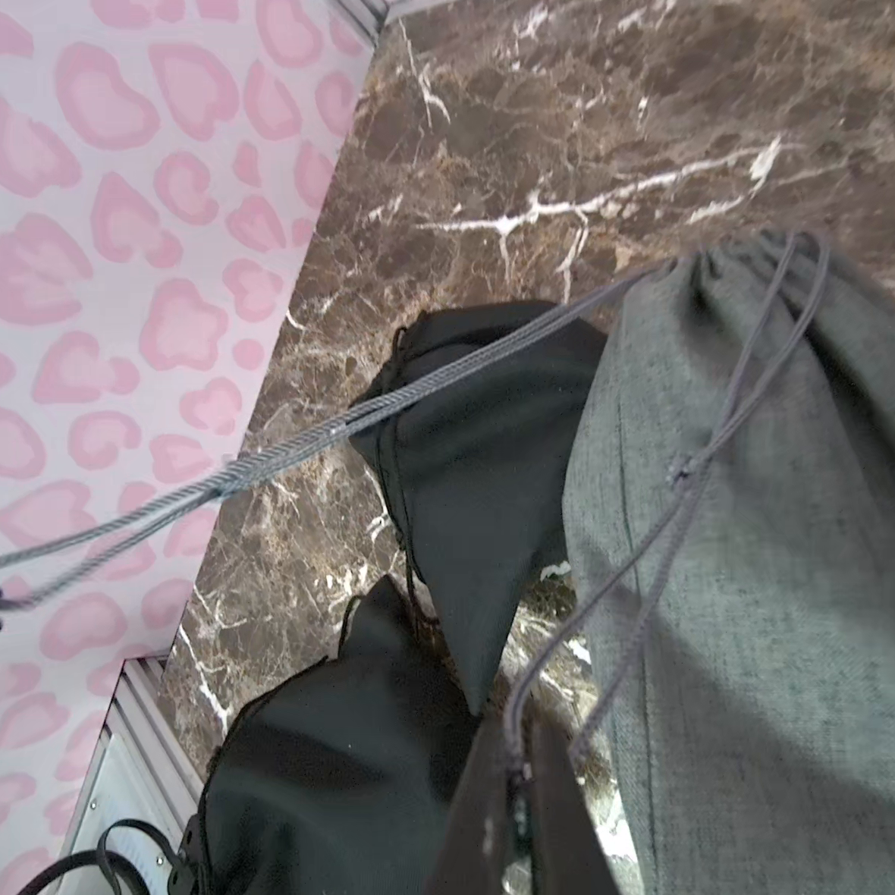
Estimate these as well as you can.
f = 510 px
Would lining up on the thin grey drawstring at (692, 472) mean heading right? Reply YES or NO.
YES
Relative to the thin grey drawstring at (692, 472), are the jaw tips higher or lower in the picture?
Lower.
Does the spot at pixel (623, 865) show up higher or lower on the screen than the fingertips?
Lower.
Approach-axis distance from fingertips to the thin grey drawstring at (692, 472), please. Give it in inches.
3.2 in.
